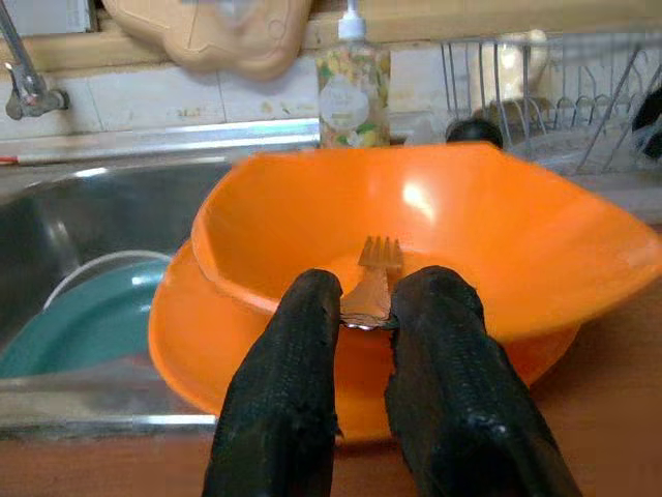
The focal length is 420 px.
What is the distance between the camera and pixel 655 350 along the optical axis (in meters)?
0.190

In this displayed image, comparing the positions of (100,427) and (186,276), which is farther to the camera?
(186,276)

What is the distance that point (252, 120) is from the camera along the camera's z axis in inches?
23.32

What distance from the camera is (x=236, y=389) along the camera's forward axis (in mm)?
66

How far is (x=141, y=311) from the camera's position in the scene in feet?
1.432

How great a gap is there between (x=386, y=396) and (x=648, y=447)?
12.6cm

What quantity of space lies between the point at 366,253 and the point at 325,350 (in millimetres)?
174

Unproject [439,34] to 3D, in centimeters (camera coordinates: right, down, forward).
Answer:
(14.2, -27.4, 53.9)

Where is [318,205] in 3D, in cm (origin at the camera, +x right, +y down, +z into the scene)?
(-0.8, -2.5, 26.2)

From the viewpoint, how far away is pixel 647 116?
0.352 metres

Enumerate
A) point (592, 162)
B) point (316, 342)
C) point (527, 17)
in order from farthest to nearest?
point (527, 17) > point (592, 162) > point (316, 342)

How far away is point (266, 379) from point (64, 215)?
577 millimetres

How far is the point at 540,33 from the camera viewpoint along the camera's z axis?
16.24 inches

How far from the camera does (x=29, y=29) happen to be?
1.930 feet

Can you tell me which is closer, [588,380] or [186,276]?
[588,380]

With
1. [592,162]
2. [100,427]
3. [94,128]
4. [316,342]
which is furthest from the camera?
[94,128]

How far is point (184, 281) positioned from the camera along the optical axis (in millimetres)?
236

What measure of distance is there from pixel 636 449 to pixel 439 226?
0.144 m

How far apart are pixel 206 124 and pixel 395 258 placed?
454 millimetres

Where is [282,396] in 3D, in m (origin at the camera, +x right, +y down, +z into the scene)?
(-0.007, 0.022, 0.061)

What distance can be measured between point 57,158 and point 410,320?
662 mm

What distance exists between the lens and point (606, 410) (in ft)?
0.545

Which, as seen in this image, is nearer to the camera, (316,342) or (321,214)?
(316,342)
